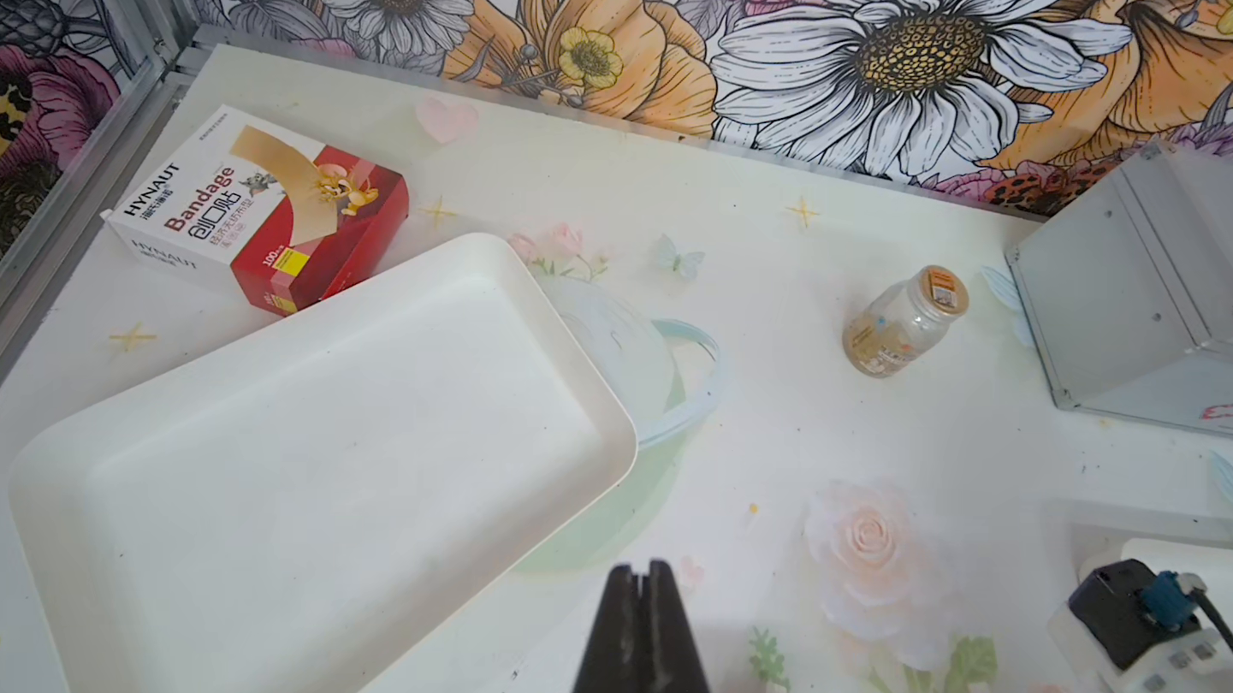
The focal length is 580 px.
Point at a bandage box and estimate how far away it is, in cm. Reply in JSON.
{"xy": [266, 216], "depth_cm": 36.3}
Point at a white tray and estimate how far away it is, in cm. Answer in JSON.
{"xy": [272, 512], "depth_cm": 32.0}
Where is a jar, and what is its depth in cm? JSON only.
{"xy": [899, 327], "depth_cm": 43.1}
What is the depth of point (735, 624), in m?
0.35
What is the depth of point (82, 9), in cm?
43.2
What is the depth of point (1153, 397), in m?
0.48
